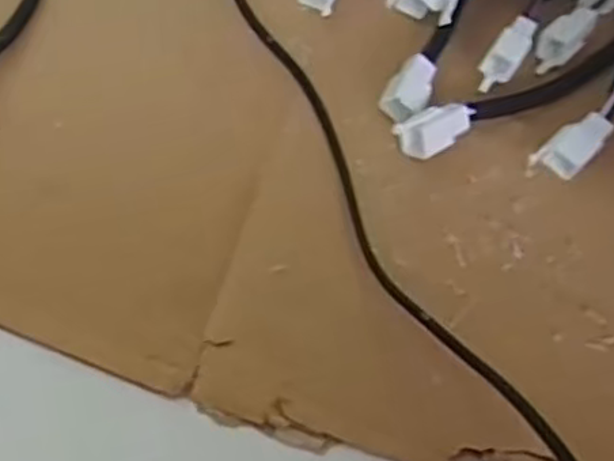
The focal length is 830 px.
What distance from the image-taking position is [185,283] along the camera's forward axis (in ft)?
1.045

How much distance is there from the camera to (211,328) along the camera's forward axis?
31.3 cm

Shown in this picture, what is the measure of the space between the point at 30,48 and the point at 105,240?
0.338ft

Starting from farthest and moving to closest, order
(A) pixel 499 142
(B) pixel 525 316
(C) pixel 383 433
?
1. (A) pixel 499 142
2. (B) pixel 525 316
3. (C) pixel 383 433

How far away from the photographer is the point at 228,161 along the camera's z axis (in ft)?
1.147

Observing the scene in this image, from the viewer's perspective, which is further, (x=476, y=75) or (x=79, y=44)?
(x=476, y=75)

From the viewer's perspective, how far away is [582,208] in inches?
15.14

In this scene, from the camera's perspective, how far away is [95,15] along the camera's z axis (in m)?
0.372

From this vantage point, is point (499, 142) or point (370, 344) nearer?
point (370, 344)

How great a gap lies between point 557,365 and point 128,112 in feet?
0.640

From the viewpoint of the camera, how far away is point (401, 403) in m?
0.320

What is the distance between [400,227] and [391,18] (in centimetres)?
11.5

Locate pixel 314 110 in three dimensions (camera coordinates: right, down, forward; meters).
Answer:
(0.003, -0.053, 0.372)

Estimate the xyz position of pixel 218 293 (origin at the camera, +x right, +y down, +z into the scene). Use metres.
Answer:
(-0.034, 0.024, 0.321)

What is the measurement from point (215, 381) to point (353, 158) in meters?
0.116

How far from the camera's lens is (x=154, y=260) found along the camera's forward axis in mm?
320

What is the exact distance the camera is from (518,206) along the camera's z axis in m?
0.375

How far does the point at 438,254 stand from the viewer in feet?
1.155

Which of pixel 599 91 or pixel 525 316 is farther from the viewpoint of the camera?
pixel 599 91

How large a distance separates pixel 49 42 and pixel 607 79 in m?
0.259

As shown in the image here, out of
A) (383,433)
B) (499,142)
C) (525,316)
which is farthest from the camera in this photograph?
(499,142)

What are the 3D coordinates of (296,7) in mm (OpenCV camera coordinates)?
(-5, -107, 400)

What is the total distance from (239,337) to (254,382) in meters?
0.017
